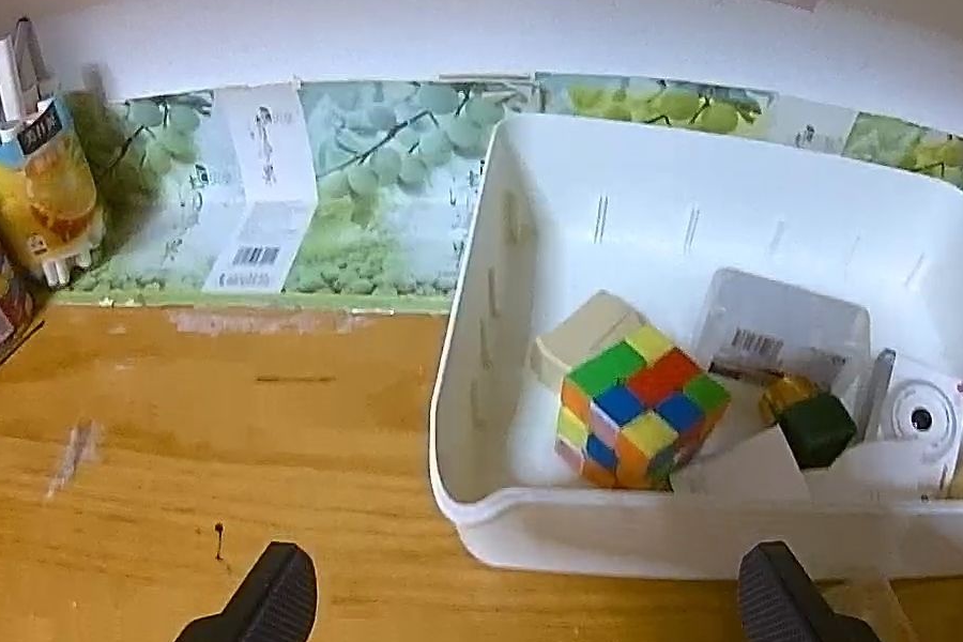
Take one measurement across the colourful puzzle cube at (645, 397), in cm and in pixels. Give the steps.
Physical size ~ 7.3 cm
Edges: (578, 472), (685, 353)
Size in the image = sqrt((685 - 578)**2 + (472 - 353)**2) = 160 px
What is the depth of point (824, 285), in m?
0.41
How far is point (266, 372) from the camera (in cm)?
34.6
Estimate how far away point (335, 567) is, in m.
0.28
